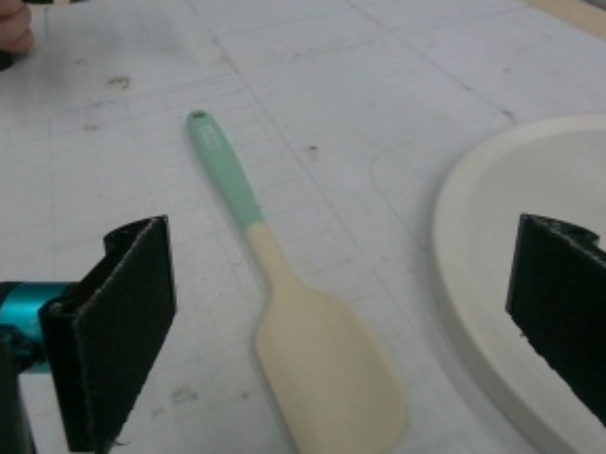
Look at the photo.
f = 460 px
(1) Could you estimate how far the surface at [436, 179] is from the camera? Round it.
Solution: approx. 0.23 m
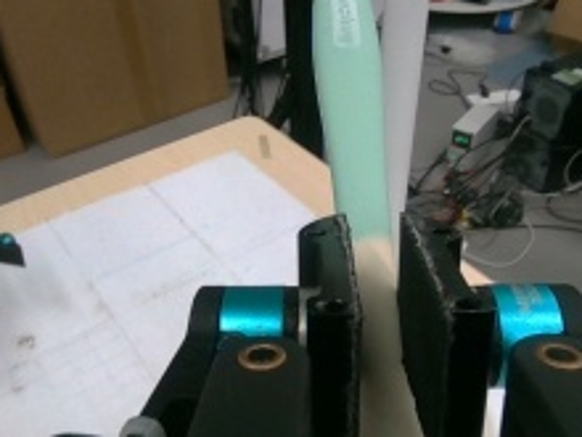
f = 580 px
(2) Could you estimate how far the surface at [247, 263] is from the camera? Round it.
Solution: approx. 0.63 m
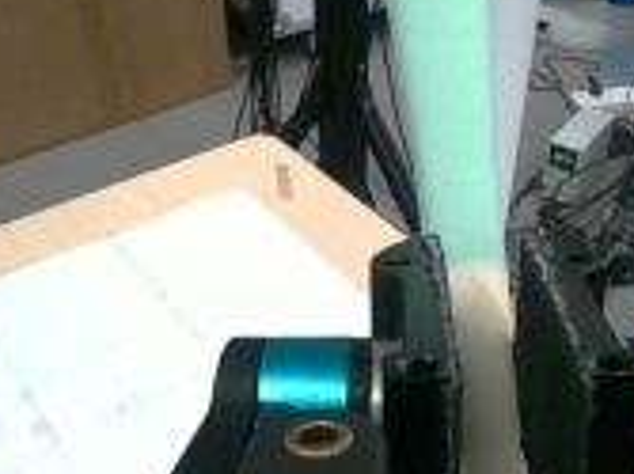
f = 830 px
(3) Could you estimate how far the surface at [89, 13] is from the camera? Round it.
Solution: approx. 2.03 m
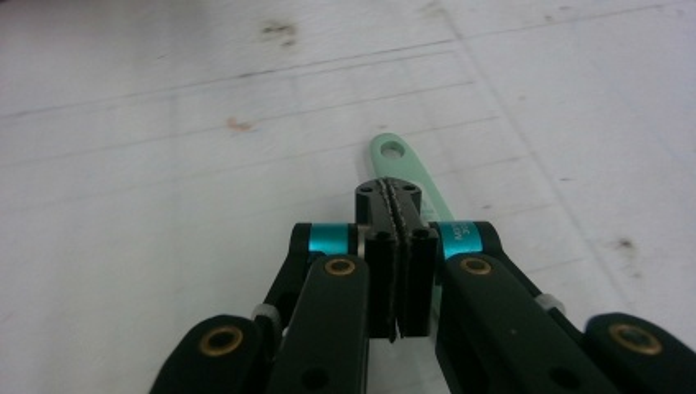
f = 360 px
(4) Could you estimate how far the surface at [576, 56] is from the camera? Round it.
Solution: approx. 0.16 m
